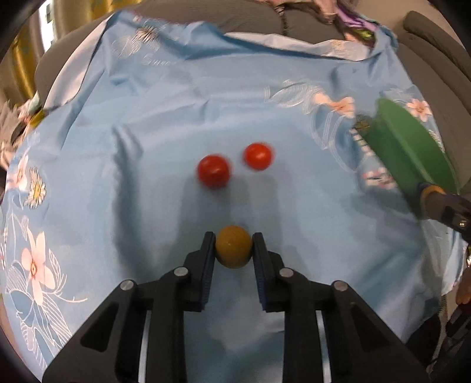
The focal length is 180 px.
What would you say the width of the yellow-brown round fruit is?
2.2 centimeters

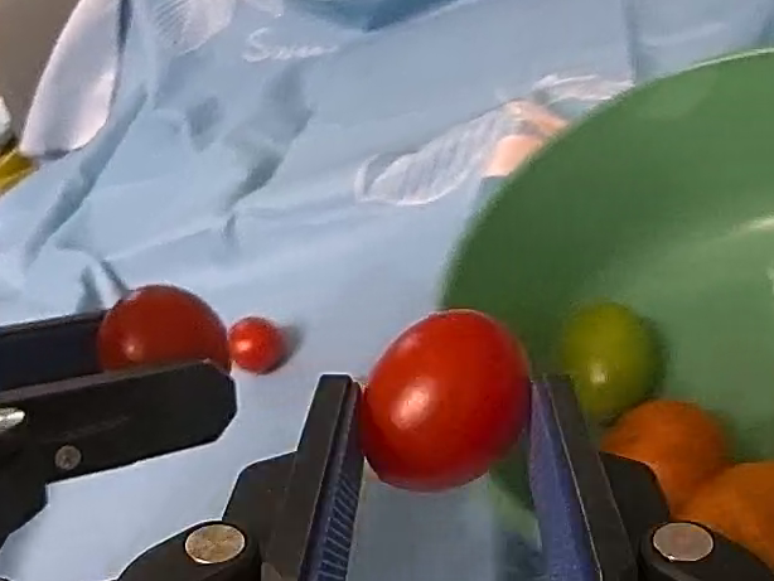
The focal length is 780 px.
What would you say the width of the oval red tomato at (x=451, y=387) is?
2.9 centimeters

